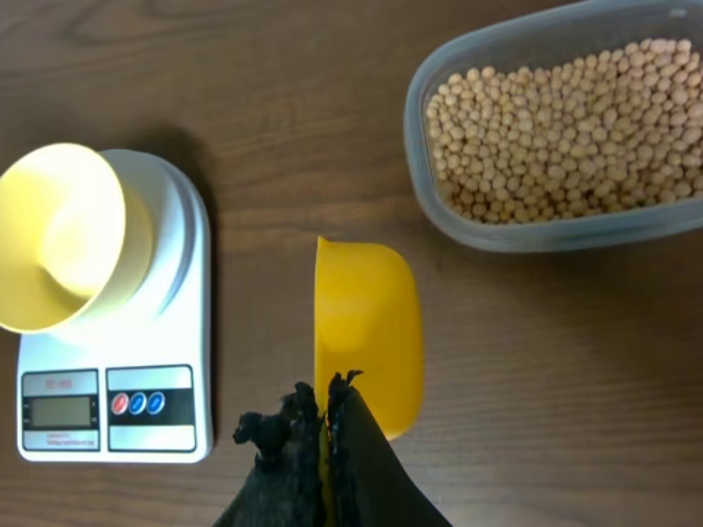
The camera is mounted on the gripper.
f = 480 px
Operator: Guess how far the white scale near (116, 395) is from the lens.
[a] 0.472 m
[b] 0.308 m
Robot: b
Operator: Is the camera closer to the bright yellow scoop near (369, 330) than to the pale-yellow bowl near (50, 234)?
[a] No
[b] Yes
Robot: b
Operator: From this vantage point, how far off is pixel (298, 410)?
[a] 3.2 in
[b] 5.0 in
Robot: a
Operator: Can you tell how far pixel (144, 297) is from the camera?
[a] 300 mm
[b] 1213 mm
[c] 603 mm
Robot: a
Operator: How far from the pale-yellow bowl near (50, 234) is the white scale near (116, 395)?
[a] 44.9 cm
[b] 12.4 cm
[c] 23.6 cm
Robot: b
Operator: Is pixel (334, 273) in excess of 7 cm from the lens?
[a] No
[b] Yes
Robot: b
